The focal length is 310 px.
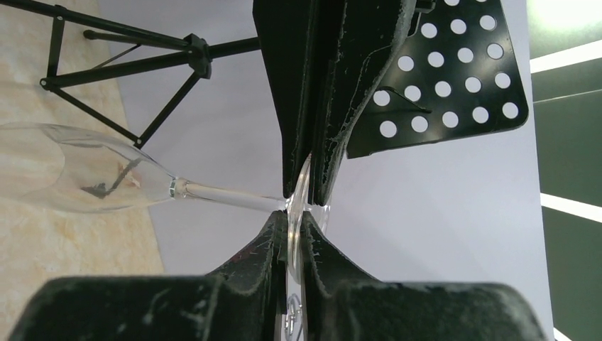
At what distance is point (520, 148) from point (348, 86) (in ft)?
2.547

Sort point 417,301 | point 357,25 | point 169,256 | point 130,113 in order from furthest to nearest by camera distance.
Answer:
point 169,256 > point 130,113 > point 357,25 > point 417,301

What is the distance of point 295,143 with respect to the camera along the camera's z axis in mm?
120

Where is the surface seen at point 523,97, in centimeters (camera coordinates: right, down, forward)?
(29.0, -9.8, 39.5)

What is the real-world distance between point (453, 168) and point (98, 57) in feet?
2.666

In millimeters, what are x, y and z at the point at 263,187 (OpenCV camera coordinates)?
(-89, 36, 729)

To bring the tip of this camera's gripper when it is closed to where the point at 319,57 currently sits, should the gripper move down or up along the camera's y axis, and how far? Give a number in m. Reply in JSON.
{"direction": "up", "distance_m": 0.059}

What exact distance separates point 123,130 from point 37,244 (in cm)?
19.7

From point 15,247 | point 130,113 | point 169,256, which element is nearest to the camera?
point 15,247

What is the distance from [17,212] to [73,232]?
98mm

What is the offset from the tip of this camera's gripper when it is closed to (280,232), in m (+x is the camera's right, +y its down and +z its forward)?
(-0.003, 0.001, -0.039)

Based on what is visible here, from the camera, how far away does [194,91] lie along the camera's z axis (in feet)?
2.293

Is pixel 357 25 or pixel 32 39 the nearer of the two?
pixel 357 25

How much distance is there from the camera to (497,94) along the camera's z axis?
1.298ft

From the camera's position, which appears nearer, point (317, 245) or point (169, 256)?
point (317, 245)

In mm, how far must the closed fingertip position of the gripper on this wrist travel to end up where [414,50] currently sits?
346

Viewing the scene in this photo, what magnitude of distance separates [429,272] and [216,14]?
2.540 ft

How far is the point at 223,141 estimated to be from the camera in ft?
2.344

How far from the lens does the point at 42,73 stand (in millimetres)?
487

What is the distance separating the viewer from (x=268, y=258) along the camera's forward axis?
8.6 centimetres

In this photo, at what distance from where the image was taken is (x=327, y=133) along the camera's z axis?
0.114 m

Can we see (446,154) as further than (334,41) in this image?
Yes

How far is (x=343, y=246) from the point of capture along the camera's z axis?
2.370ft

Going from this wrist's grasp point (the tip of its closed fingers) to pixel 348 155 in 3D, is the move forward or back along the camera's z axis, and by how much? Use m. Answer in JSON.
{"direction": "forward", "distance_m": 0.233}

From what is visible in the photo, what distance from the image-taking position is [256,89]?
700 mm

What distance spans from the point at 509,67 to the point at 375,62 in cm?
40.6

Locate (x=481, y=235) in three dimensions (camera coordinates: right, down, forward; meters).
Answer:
(0.431, 0.150, 0.727)
